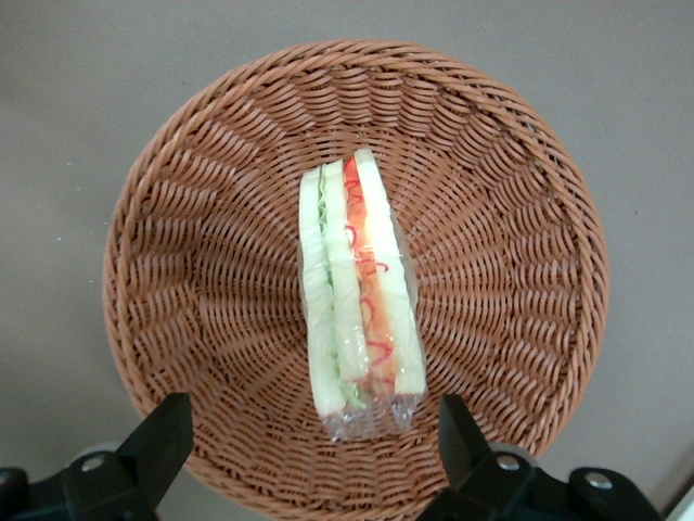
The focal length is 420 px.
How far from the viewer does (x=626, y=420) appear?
31.2cm

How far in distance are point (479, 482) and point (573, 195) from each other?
0.614ft

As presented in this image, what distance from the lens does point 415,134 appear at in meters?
0.267

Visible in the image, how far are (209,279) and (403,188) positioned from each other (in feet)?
0.469

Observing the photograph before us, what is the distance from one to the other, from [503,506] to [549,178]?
0.619 feet

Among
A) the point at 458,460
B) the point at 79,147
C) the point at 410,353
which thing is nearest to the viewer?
the point at 458,460

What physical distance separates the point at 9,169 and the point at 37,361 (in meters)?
0.137

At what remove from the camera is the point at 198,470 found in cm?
26.0

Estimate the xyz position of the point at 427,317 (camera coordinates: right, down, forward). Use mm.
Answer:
(52, 34, 283)

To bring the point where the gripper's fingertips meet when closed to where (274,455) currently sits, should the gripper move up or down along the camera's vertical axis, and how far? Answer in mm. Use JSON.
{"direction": "down", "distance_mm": 76}

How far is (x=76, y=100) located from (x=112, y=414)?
0.223 metres

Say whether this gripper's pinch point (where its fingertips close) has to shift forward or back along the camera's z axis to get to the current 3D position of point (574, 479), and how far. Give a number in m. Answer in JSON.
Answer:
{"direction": "back", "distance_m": 0.066}

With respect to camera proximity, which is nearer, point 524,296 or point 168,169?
point 168,169

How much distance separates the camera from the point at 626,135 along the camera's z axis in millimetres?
282

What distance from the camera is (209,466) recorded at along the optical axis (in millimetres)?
260

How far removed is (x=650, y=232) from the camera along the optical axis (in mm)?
292

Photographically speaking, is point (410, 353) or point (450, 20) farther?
point (450, 20)

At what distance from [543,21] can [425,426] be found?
0.927 feet

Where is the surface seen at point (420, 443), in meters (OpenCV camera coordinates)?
(0.049, 0.123, 0.291)

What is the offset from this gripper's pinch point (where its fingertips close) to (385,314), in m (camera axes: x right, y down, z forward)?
(0.028, -0.031, 0.022)

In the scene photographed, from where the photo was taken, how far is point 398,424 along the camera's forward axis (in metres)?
0.182

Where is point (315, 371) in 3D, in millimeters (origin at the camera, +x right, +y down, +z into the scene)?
(-15, 46, 184)

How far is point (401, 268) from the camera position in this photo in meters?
0.198

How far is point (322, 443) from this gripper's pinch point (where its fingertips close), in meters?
0.153

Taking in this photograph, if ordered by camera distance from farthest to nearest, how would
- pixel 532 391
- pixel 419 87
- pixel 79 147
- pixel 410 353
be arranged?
pixel 79 147 > pixel 532 391 > pixel 419 87 > pixel 410 353

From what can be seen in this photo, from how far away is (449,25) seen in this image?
27.3 cm

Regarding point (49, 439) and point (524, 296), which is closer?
point (524, 296)
